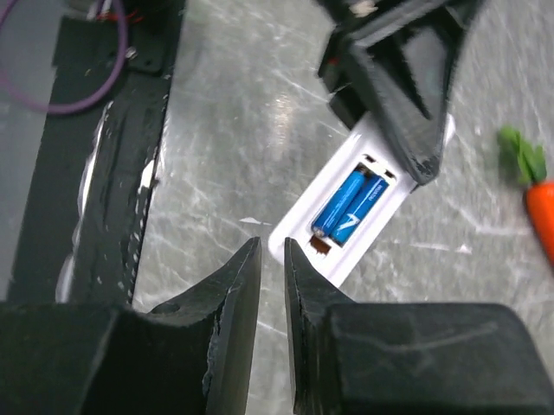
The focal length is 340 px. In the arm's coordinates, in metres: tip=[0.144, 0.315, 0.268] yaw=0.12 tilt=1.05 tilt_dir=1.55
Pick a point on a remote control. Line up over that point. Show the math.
Remote control: pixel (299, 226)
Going straight down, the gripper lands at: (229, 255)
Error right in the image ≈ 0.021 m
Error up in the image ≈ 0.013 m
Image right, in the arm's axes = (cos(yaw), sin(yaw)) = (cos(0.12), sin(0.12)) = (0.993, 0.120)
Image up, in the arm's axes = (-sin(yaw), cos(yaw)) = (-0.120, 0.993)
Move = error right · image right + error up · image up = 0.021 · (0.993, 0.120) + 0.013 · (-0.120, 0.993) = (0.019, 0.015) m
New position = tip + move = (0.144, 0.315) + (0.019, 0.015) = (0.163, 0.330) m
Length of the move = √(0.019² + 0.015²) = 0.024 m
Lined up before the move (within 0.02 m)? 0.024 ≥ 0.02, so no
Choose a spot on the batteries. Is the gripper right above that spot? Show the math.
Batteries: pixel (351, 207)
Going straight down, the gripper lands at: (229, 255)
Error right in the image ≈ 0.049 m
Error up in the image ≈ 0.023 m
Image right, in the arm's axes = (cos(yaw), sin(yaw)) = (cos(0.12), sin(0.12)) = (0.993, 0.120)
Image up, in the arm's axes = (-sin(yaw), cos(yaw)) = (-0.120, 0.993)
Move = error right · image right + error up · image up = 0.049 · (0.993, 0.120) + 0.023 · (-0.120, 0.993) = (0.046, 0.029) m
New position = tip + move = (0.144, 0.315) + (0.046, 0.029) = (0.190, 0.344) m
Length of the move = √(0.046² + 0.029²) = 0.054 m
Lined up (within 0.02 m)? 0.054 ≥ 0.02, so no
